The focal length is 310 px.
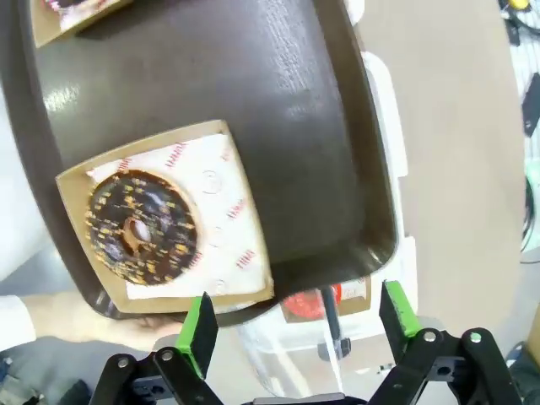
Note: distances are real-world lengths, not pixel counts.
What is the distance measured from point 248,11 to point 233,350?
57.5 cm

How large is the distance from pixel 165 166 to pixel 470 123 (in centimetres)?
43.1

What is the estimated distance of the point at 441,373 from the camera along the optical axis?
9.0cm

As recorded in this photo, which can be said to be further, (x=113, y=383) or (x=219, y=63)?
(x=219, y=63)

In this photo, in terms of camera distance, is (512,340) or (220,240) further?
(512,340)

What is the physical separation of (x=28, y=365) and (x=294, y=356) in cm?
335.7

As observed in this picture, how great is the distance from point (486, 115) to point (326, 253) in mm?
365

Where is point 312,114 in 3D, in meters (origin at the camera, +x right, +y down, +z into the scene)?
(0.031, -0.067, 0.212)

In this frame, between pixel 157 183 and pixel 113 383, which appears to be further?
pixel 157 183

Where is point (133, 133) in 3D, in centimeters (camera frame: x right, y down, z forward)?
(-10.8, -5.8, 22.3)

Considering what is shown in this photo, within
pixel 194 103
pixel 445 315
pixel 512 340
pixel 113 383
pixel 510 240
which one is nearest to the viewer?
pixel 113 383

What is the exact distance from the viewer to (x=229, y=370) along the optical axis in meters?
0.602

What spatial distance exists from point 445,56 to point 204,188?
0.395 metres

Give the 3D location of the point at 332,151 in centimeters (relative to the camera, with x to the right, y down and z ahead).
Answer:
(4.6, -4.1, 21.9)

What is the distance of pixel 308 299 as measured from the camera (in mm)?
457

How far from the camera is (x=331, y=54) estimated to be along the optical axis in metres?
0.196

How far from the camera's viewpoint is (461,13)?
326mm

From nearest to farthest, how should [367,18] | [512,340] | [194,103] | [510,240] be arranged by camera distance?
[194,103], [367,18], [510,240], [512,340]

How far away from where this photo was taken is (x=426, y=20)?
339 mm

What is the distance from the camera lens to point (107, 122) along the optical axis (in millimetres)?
221

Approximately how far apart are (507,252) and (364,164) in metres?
0.462

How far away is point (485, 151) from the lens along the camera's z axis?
393 mm

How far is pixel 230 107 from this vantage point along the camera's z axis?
21.6cm
